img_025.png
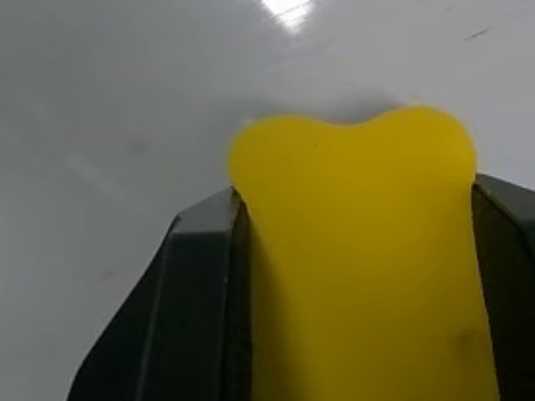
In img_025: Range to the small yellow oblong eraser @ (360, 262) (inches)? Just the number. 3.6
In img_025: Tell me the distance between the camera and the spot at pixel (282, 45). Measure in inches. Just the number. 4.7
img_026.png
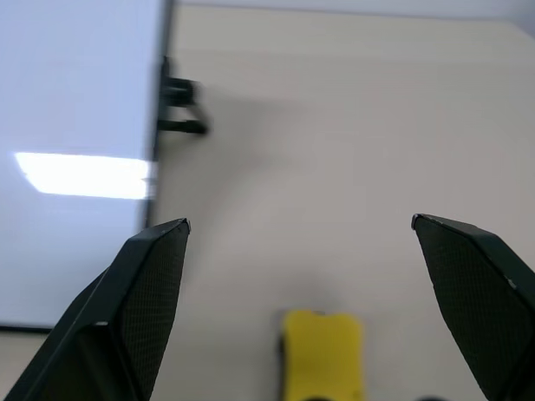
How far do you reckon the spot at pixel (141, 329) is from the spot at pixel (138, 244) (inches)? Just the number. 0.7
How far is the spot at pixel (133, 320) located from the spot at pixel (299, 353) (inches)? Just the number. 4.6
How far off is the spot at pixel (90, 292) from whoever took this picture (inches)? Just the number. 2.6
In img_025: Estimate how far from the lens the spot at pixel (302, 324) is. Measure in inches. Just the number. 3.5
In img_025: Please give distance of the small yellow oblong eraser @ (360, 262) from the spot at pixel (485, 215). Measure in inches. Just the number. 0.6
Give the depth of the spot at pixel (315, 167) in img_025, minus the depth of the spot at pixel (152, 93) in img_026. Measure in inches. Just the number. -3.8
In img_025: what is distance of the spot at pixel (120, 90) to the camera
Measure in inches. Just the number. 4.8
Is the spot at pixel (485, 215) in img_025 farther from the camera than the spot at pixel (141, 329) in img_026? yes
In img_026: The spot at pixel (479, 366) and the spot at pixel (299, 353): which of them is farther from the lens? spot at pixel (299, 353)
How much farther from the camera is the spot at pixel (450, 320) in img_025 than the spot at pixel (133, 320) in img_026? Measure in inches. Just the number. 0.9
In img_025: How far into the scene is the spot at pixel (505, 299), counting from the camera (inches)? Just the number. 3.2
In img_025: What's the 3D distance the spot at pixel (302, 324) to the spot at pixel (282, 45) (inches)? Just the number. 2.0
